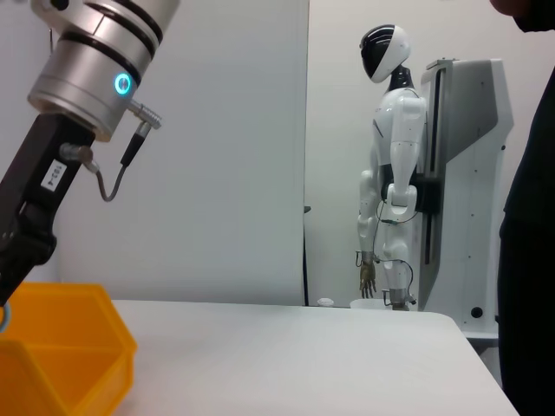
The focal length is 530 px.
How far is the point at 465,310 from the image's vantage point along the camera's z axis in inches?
81.24

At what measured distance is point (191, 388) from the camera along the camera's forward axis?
1.813 feet

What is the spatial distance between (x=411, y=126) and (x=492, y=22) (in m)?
1.049

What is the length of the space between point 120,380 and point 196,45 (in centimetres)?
52.2

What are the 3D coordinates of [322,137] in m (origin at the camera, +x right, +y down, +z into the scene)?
(0.251, -0.362, 2.621)

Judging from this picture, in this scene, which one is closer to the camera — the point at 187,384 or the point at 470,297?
the point at 187,384

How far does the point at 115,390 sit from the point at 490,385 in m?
0.385

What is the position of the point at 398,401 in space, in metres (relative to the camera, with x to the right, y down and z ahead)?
(0.127, 0.192, 0.533)

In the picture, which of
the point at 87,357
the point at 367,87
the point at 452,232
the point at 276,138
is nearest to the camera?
the point at 87,357

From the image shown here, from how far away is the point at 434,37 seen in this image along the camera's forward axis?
2.563 m

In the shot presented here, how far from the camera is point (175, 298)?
87.2cm

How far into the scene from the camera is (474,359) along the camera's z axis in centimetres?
63.5

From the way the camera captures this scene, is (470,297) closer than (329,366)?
No

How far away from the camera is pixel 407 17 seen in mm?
2554

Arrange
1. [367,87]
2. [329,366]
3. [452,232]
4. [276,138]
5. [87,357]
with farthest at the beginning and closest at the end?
[367,87], [452,232], [276,138], [329,366], [87,357]

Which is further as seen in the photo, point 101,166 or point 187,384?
point 101,166

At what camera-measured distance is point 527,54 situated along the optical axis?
2546 mm

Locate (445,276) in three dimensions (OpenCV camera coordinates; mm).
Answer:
(670, 256, 2051)

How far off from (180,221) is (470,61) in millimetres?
1490

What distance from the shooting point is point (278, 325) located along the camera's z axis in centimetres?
73.5

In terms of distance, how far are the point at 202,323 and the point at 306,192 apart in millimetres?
1984

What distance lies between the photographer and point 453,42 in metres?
2.561

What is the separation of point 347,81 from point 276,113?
1840mm
